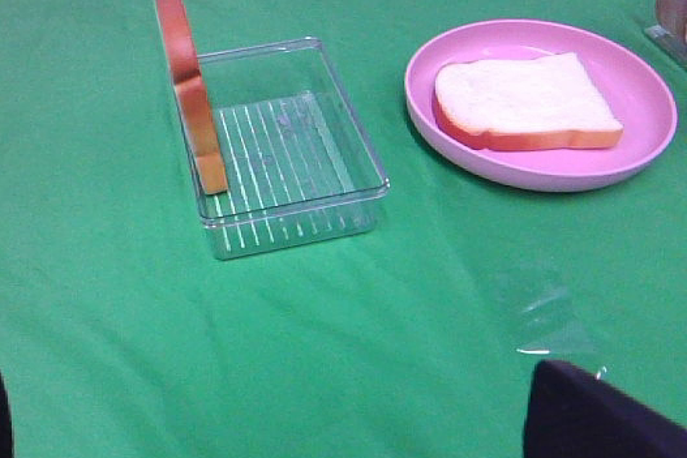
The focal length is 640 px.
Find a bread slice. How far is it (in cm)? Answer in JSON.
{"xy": [544, 102], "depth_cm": 52.1}
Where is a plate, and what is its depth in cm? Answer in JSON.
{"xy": [639, 98], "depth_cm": 54.1}
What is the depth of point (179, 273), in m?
0.454
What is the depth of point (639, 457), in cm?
8.7
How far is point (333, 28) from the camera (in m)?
0.653
